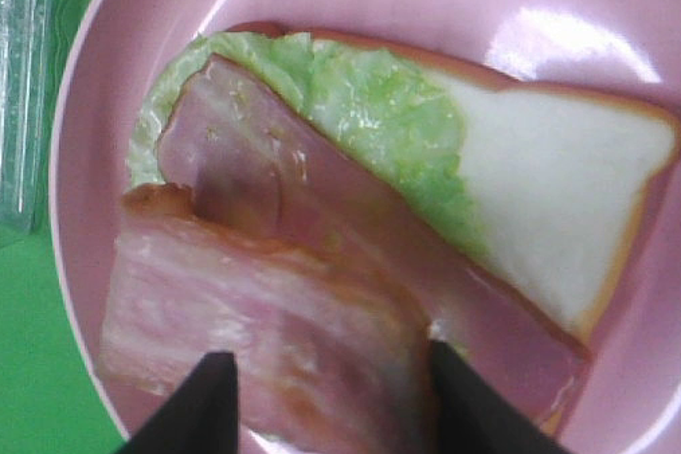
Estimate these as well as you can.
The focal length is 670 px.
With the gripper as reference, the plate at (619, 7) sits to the right.
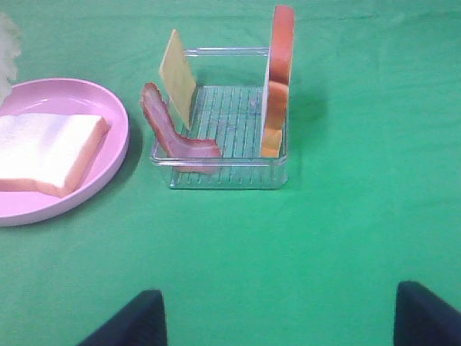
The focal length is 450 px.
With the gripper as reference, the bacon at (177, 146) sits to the left.
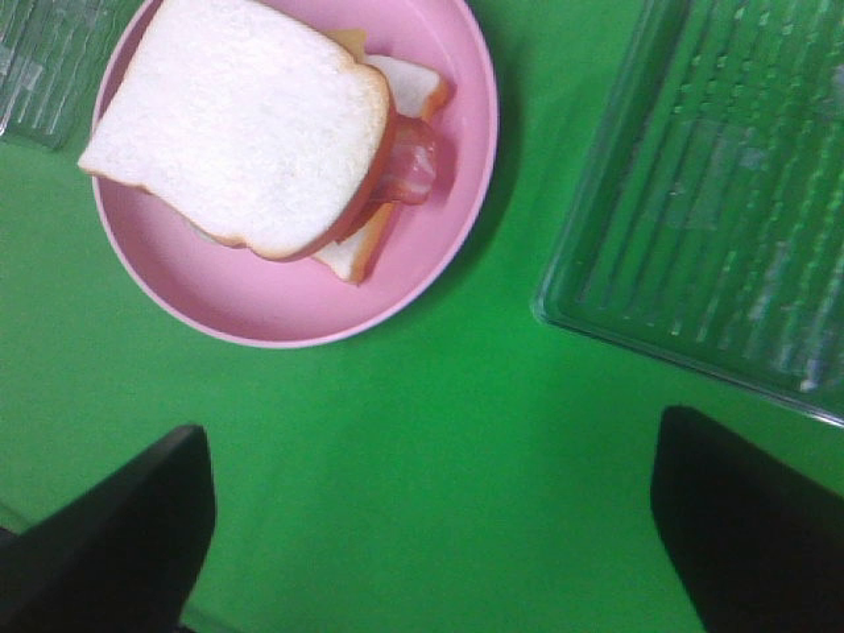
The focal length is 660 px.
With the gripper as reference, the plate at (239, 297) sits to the left.
